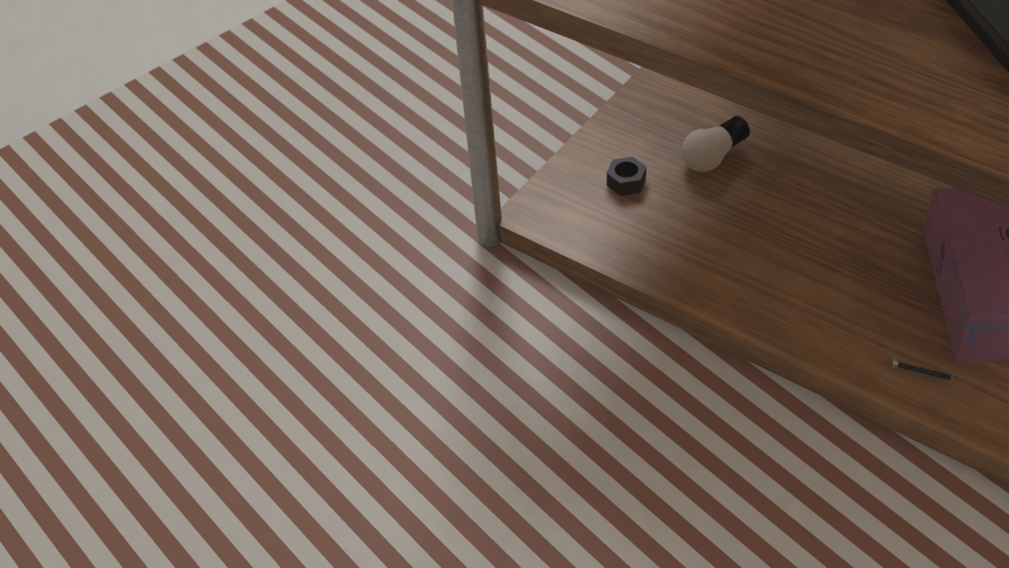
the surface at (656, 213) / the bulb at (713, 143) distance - 4.1 cm.
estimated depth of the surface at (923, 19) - 47.6 cm.
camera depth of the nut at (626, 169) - 61.9 cm.
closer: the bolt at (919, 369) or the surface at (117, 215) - The bolt at (919, 369).
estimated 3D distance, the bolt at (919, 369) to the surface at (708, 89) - 14.9 cm.
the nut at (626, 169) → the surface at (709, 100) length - 6.7 cm.
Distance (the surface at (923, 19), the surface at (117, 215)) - 37.8 cm.
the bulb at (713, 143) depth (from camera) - 60.7 cm.
